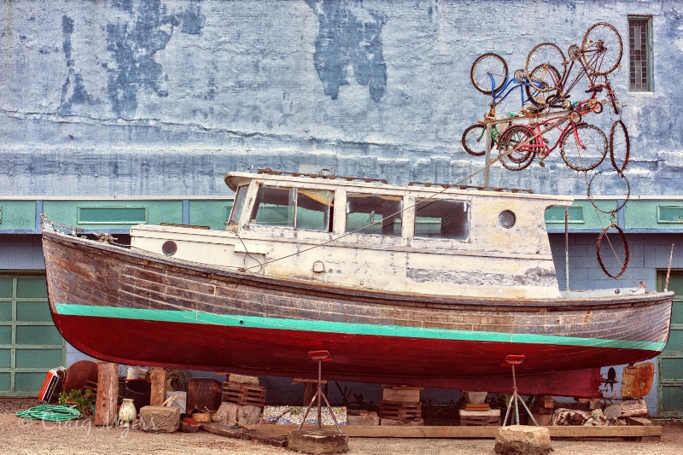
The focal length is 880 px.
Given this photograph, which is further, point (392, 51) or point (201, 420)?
point (392, 51)

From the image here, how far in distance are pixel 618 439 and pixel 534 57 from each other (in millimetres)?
6228

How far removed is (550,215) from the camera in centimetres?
1393

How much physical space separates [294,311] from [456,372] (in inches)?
99.1

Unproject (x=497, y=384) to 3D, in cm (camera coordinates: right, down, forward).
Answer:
(217, 219, 1230)

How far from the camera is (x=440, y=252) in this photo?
11.6m

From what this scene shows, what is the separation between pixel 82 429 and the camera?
11.0 m

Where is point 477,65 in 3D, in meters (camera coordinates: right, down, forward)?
(2.12, -2.53, 13.73)

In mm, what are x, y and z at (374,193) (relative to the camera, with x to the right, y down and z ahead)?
(433, -450, 11617)

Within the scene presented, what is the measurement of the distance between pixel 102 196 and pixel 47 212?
0.87 metres

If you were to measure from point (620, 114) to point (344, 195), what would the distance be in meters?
5.24

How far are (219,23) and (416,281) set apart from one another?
5787mm

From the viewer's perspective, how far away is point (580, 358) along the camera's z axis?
12117 mm

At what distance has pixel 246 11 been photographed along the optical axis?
14.4 metres

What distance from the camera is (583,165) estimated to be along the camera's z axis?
14211 mm

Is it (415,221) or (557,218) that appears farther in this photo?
(557,218)

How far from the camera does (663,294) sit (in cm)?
1231

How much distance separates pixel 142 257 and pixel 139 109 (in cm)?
409

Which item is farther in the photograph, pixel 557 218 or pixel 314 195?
pixel 557 218

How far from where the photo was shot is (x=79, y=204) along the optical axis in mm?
13648

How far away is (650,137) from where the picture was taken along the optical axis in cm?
1458
